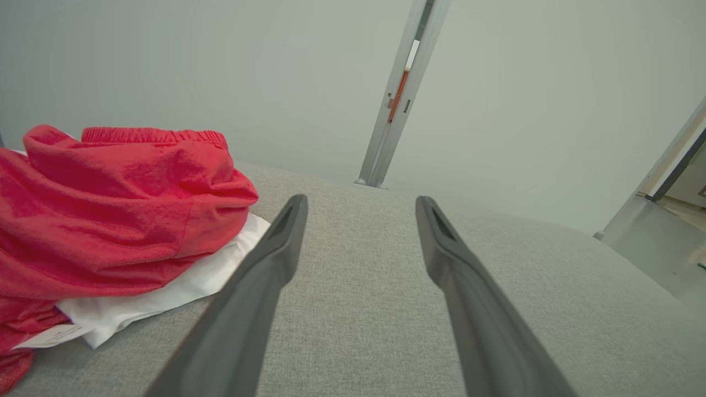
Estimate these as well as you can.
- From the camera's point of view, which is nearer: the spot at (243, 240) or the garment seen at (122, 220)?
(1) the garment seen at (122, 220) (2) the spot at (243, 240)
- 1
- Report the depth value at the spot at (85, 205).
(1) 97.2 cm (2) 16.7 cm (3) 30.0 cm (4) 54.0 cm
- 2
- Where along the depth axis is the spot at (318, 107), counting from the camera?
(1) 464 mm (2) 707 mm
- 2
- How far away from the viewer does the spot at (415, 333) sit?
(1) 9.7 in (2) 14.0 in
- 1
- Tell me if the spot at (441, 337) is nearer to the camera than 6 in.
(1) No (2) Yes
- 1
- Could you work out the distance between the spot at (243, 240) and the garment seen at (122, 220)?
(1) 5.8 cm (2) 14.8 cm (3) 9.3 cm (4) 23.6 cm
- 3
